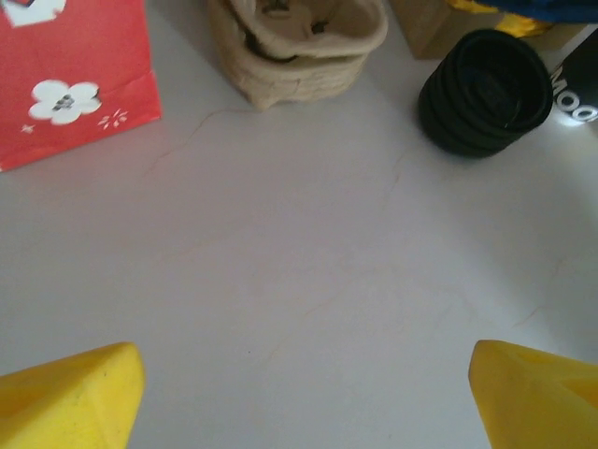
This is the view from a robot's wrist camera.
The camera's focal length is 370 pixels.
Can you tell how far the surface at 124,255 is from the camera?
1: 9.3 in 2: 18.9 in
1
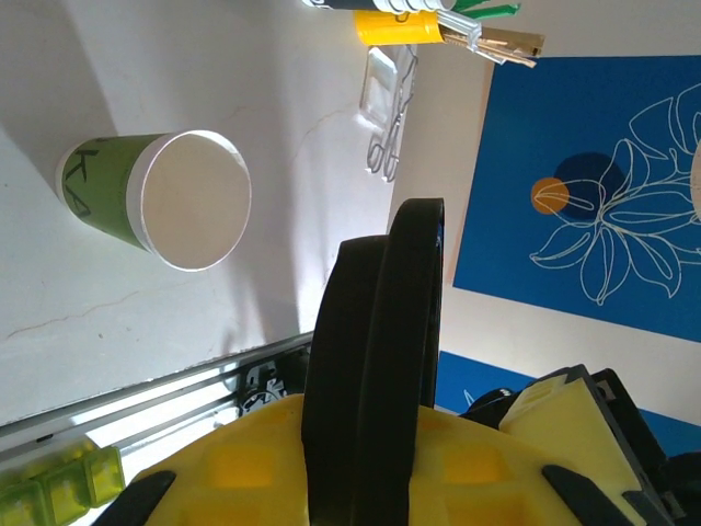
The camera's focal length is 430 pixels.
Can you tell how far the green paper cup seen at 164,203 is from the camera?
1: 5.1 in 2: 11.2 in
2
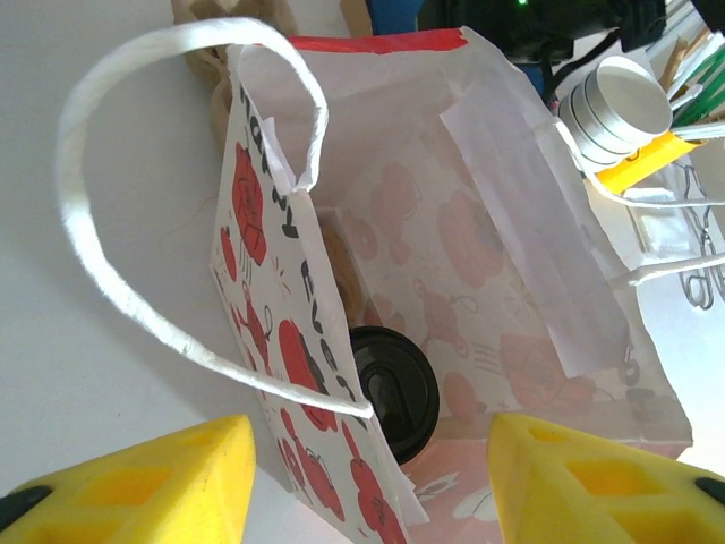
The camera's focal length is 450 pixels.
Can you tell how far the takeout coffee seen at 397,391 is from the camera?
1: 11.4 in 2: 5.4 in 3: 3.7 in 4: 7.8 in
1
